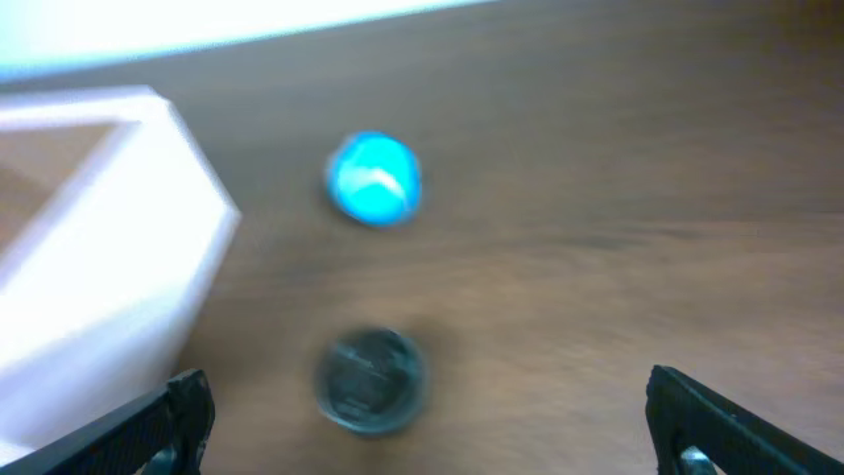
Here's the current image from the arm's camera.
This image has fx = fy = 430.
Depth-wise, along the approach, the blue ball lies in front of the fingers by 7.4 inches.
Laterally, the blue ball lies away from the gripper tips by 1.1 inches to the left.
